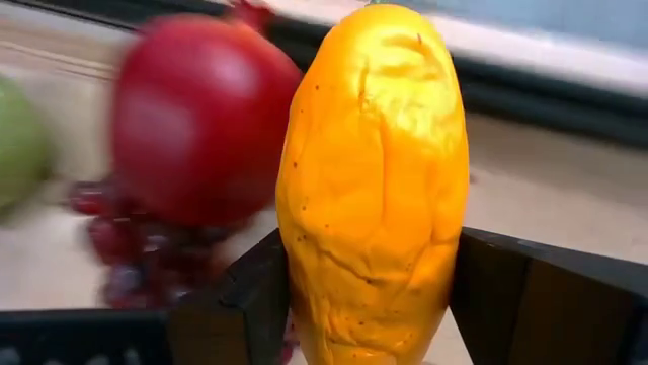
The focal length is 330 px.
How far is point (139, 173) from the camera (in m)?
0.11
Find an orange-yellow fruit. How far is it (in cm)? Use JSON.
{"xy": [372, 186], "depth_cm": 7.1}
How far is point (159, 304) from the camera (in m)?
0.13
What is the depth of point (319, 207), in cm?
7.3
